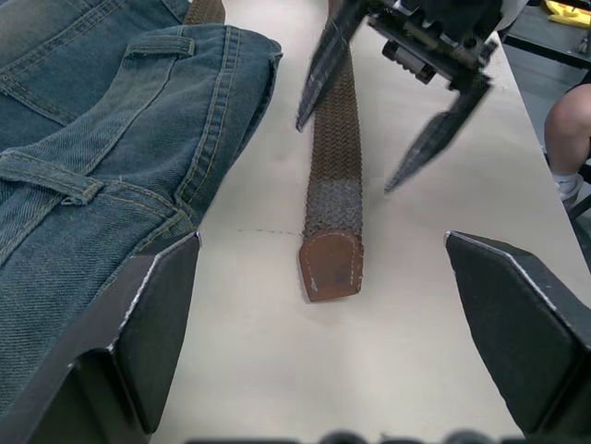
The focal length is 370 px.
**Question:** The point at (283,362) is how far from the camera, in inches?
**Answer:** That's 6.3 in.

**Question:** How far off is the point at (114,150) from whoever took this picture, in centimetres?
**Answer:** 21.0 cm.

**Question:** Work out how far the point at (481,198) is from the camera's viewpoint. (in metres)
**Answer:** Maybe 0.228 m.

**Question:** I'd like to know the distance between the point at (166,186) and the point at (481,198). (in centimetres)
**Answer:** ~18.7 cm

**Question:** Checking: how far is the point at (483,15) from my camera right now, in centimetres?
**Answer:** Roughly 18.2 cm from the viewpoint.

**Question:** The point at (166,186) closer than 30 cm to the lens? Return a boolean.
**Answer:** True

